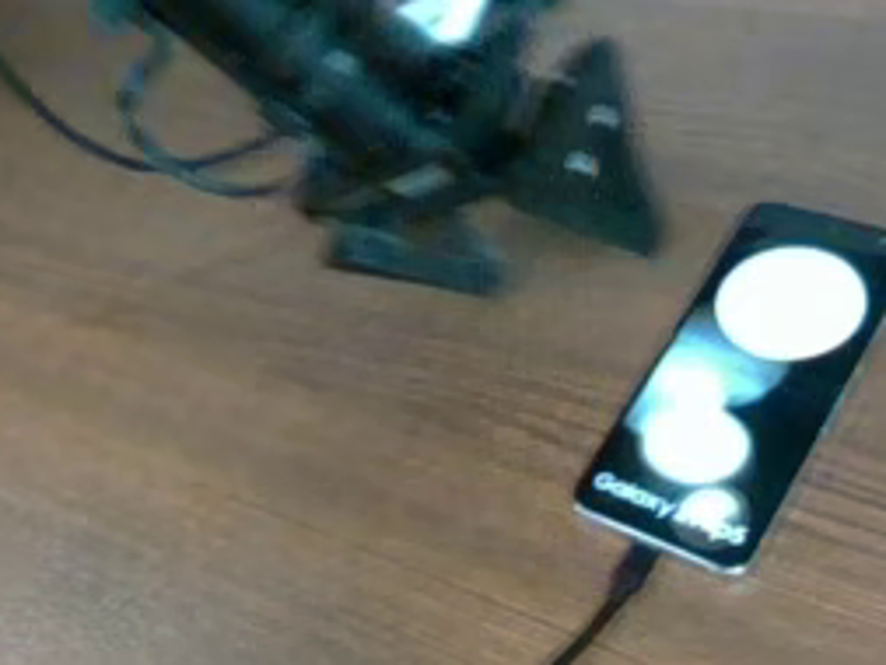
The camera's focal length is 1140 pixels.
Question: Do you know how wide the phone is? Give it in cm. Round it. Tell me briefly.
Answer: It's about 7 centimeters across.

